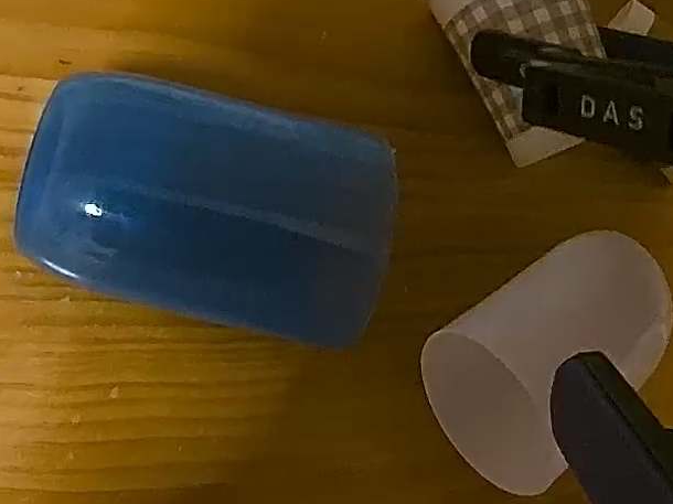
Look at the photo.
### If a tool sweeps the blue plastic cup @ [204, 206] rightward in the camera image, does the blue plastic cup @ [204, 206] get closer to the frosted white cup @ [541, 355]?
yes

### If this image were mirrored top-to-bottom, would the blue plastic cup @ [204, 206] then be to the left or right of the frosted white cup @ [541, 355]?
left

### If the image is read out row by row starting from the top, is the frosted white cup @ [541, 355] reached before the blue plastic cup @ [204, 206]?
no

